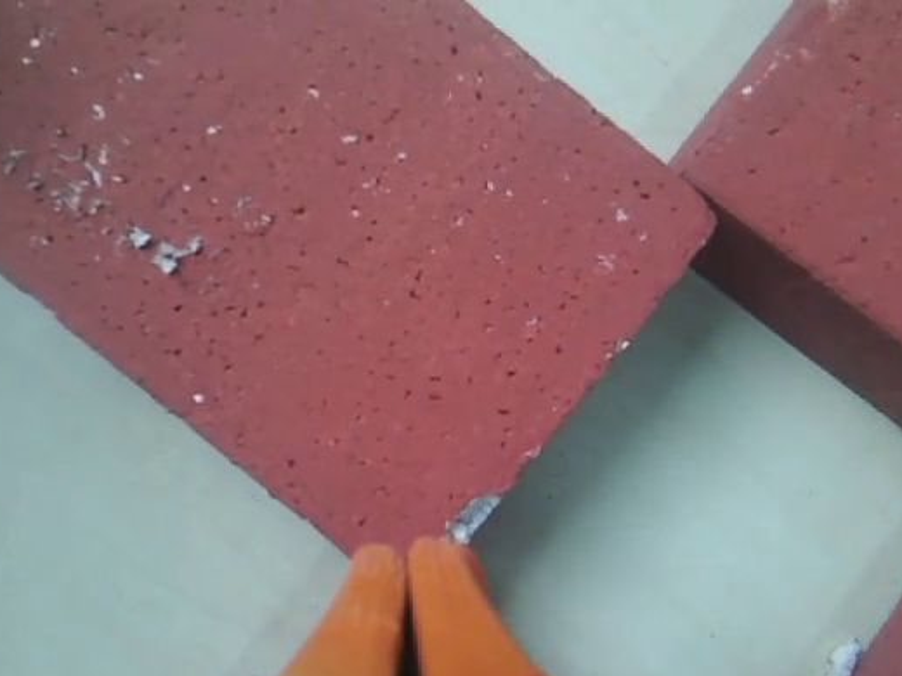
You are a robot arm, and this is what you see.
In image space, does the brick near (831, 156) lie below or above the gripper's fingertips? above
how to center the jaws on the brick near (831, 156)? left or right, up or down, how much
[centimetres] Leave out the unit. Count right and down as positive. 10.1, -5.0
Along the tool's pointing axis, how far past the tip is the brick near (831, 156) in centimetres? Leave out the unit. 10.9
